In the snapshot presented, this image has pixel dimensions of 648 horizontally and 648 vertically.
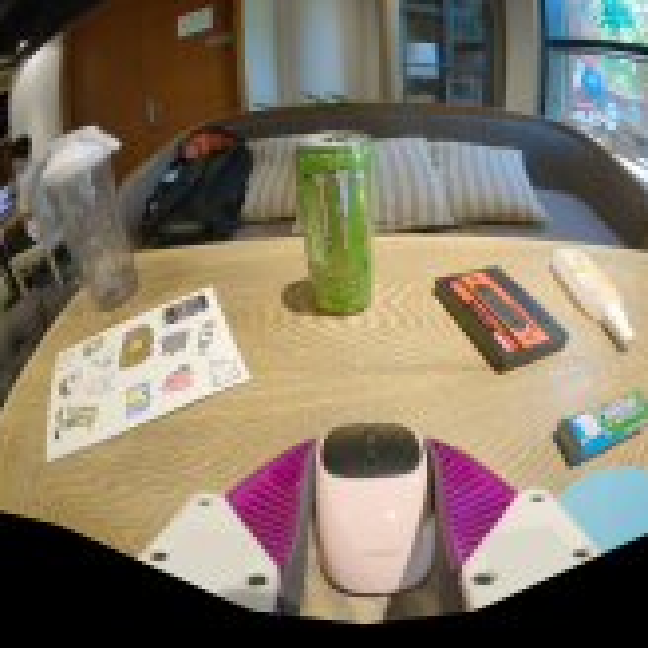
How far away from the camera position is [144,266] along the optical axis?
438 mm

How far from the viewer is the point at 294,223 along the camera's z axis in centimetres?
101.2

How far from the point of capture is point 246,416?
23.7 cm

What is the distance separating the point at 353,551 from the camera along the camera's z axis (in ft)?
0.371

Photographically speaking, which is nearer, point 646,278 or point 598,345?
point 598,345

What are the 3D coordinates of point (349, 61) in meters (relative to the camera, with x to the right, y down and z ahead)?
(0.125, -1.904, 1.972)

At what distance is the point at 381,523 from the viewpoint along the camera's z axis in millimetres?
115

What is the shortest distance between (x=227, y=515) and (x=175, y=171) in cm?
133.1

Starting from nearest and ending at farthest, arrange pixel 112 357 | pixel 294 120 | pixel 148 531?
pixel 148 531, pixel 112 357, pixel 294 120

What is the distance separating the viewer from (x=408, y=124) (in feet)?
3.554

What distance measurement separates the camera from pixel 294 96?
2.147 m

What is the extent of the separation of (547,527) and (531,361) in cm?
20.4

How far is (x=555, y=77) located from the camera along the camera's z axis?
4.254 feet

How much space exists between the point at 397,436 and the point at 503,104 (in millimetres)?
2606

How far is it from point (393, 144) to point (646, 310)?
993 mm

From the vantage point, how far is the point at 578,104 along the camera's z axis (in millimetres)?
1238

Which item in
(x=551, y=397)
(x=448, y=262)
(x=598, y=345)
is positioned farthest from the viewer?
(x=448, y=262)

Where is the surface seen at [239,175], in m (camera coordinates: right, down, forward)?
(-0.305, -0.505, 1.094)

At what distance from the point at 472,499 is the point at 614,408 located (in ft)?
0.546

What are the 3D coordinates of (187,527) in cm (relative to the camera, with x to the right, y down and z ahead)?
(-4.3, 6.1, 8.4)

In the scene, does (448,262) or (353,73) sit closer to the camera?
(448,262)

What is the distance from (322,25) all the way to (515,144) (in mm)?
1860

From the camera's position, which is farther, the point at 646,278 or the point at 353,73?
the point at 353,73
